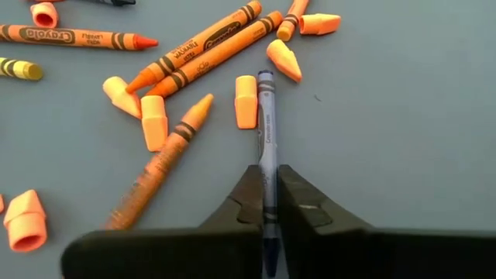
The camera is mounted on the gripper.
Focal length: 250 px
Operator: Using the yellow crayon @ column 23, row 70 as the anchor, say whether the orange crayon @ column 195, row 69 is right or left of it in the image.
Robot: right
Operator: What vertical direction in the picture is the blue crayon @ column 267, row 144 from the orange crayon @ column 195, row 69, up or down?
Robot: down
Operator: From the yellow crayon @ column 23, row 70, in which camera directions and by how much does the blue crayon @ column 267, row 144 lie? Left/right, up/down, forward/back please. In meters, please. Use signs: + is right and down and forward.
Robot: (+0.119, +0.036, -0.011)
